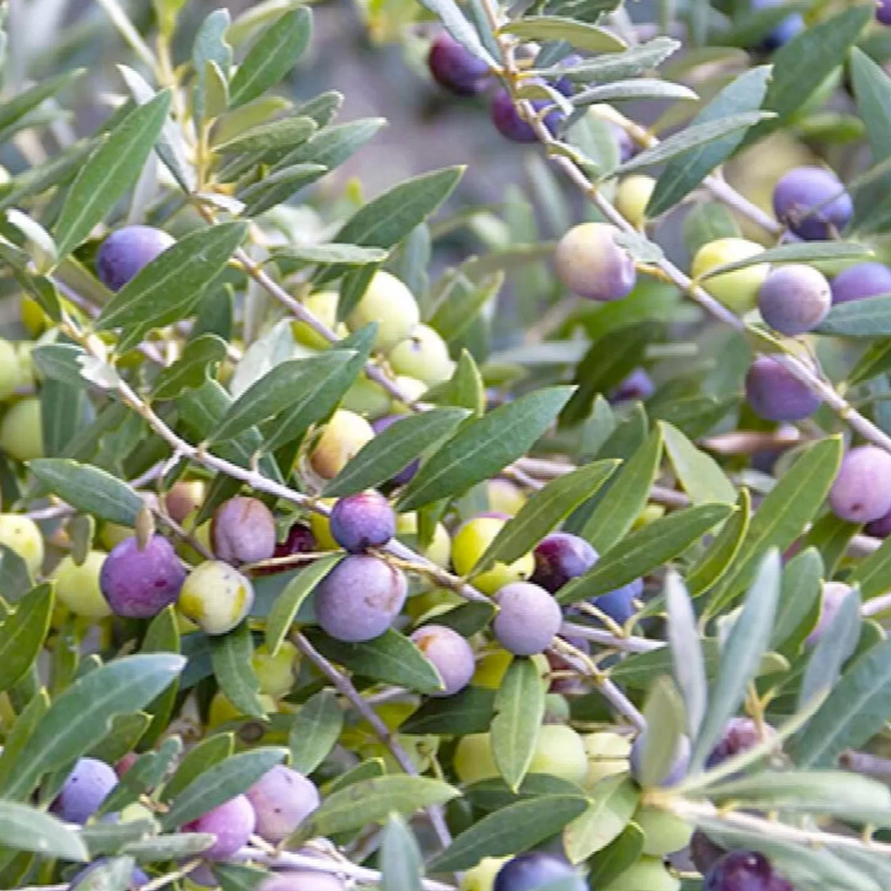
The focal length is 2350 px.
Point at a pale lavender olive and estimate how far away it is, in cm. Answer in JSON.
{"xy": [360, 599], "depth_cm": 46.6}
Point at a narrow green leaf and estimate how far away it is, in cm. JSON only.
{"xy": [741, 655], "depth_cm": 41.1}
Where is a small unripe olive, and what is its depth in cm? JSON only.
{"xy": [386, 310], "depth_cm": 54.9}
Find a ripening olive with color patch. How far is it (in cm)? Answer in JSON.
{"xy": [215, 597], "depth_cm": 46.7}
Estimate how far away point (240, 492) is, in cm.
49.2
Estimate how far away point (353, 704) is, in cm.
50.0
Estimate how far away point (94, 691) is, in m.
0.42
